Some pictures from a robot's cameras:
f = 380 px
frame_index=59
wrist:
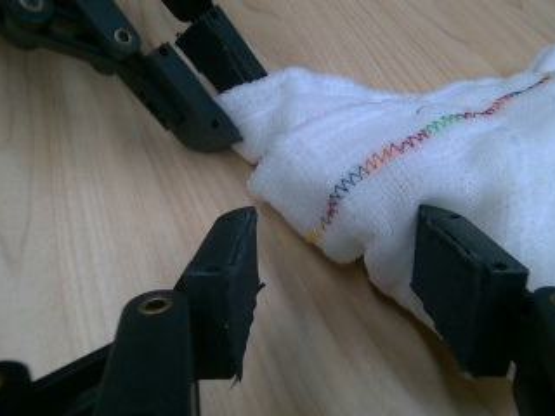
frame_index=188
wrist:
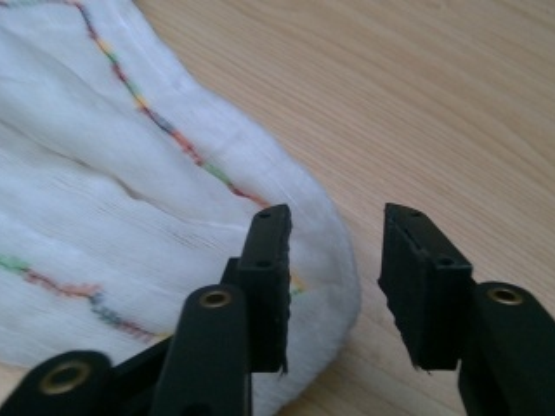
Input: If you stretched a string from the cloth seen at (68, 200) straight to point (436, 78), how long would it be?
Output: roughly 17.6 cm
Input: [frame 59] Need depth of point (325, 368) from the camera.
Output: Estimated at 11.5 cm.
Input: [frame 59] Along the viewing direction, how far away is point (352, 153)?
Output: 10.0 cm or so.
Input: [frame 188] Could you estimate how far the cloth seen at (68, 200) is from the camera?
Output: About 12.6 cm from the camera.
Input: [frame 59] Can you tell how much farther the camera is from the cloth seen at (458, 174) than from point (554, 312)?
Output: Something like 3.4 cm.
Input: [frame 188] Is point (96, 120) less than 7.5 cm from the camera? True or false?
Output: false
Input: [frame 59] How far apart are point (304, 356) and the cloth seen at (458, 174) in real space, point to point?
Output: Roughly 7.1 cm in a straight line.
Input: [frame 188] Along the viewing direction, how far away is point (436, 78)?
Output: That's 19.1 cm.
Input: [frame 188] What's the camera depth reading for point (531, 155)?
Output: I'd say 17.1 cm.
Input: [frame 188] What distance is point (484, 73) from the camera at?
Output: 19.6 cm from the camera.
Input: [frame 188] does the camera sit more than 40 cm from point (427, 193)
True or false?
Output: false
